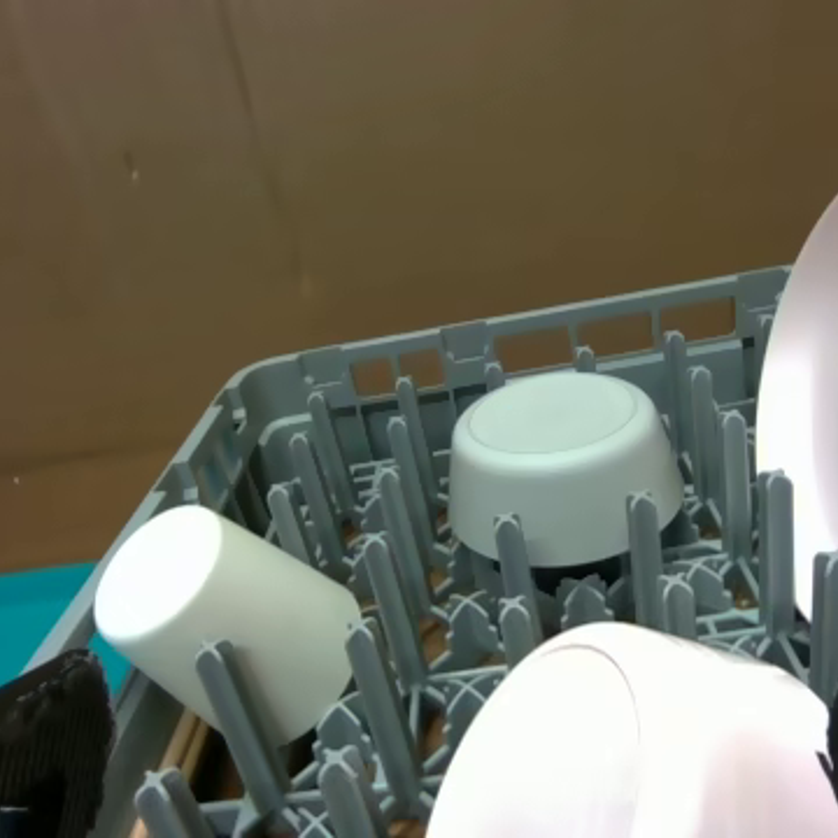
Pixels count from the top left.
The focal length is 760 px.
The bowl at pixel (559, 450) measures 10.4 centimeters across.
